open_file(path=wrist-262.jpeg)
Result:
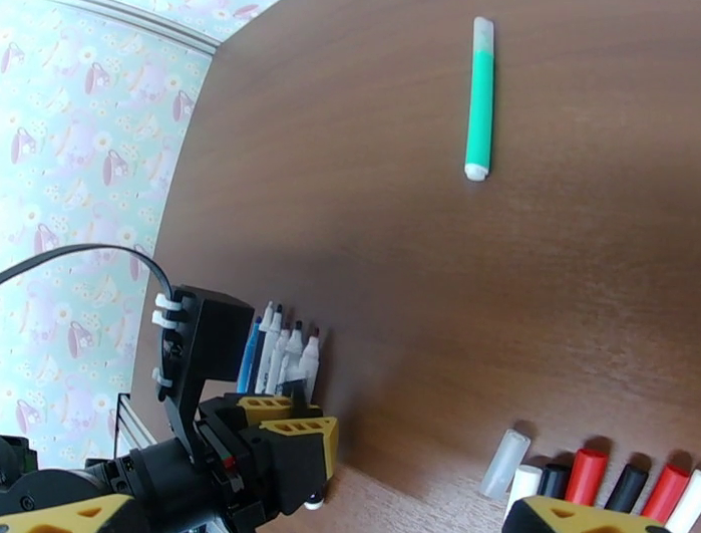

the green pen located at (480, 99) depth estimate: 0.251 m
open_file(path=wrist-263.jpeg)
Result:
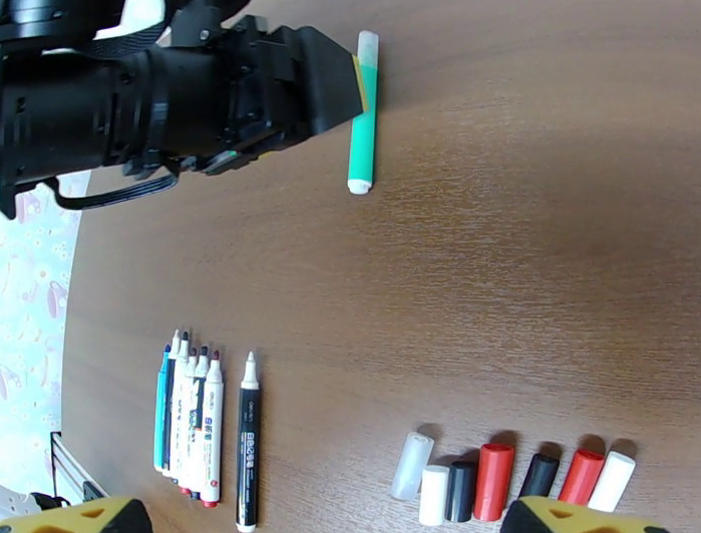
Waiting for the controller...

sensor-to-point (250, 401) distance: 0.287 m
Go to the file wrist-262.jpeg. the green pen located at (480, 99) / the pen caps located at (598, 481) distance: 0.232 m
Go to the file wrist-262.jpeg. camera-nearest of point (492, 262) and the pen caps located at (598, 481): the pen caps located at (598, 481)
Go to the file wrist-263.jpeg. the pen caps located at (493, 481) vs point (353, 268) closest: the pen caps located at (493, 481)
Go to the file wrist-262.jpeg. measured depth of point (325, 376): 0.316 m
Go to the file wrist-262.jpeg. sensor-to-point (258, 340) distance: 0.363 m
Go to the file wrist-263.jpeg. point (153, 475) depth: 0.363 m
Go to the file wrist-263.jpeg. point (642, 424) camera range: 0.153 m
